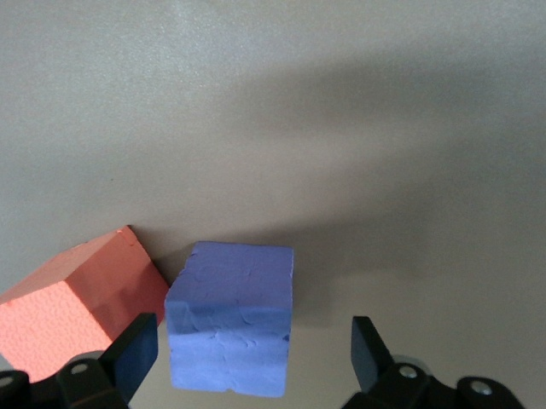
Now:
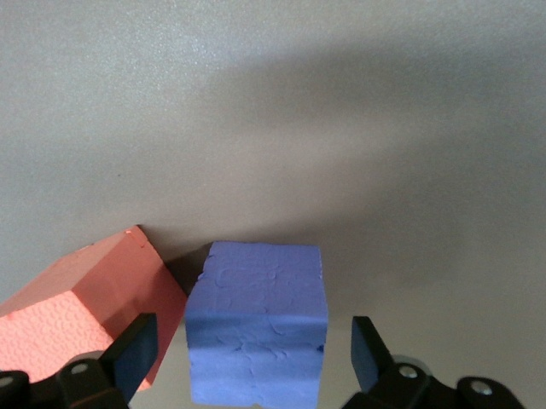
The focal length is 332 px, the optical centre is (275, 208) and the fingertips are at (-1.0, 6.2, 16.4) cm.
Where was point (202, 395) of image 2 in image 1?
[181, 381]
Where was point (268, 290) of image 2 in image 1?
[241, 285]
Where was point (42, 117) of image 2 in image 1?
[43, 126]
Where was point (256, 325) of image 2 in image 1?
[228, 316]
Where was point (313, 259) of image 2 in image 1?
[286, 259]
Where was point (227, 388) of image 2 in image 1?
[203, 374]
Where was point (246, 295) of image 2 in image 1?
[221, 288]
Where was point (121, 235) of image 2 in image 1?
[113, 234]
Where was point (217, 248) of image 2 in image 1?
[199, 247]
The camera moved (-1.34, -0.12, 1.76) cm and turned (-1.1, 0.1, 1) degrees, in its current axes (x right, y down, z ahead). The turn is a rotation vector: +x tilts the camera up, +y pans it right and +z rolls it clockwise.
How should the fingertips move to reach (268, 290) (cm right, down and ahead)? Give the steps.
Same point in image 1: (241, 285)
Lens distortion: small
With the camera's turn undone = (241, 285) rotated by (1.1, -0.1, -1) degrees = (242, 279)
Disparity in x = 242 - 268 = -26 px
Pixels from centre = 242 - 275 = -33 px
Depth = (focal length × move right - pixels from centre × move ahead) / disparity = (332 × (-1.34) - (-33) × 1.76) / (-26) = (-444.88 - (-58.08)) / (-26) = -386.8 / (-26) = 14.9 cm
Right of the camera = (x - centre x) × depth / focal length = (268 - 275) × 14.9 / 332 = -0.3 cm
Down from the camera = (y - centre y) × depth / focal length = (290 - 208) × 14.9 / 332 = 3.7 cm
Offset = (right, down, depth) - fingertips = (-0.3, 3.7, 14.9) - (-1.0, 6.2, 16.4) = (0.7, -2.5, -1.5) cm
If I closed now, would that point be between the fingertips? no
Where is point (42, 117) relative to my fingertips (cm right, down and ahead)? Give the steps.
Same point in image 1: (43, 126)
Lens distortion: small
With the camera's turn undone = (43, 126) rotated by (1.1, -0.1, -1) degrees = (40, 123)
Disparity in y = 123 - 117 = 6 px, too small to triangulate
Estimated depth ≈ 16.4 cm
Right of the camera ≈ -11.7 cm
Down from the camera ≈ -4.6 cm
Offset = (right, down, depth) - fingertips = (-11.7, -4.6, 16.4) - (-1.0, 6.2, 16.4) = (-10.7, -10.8, 0.0) cm
If I closed now, would that point be between the fingertips? no
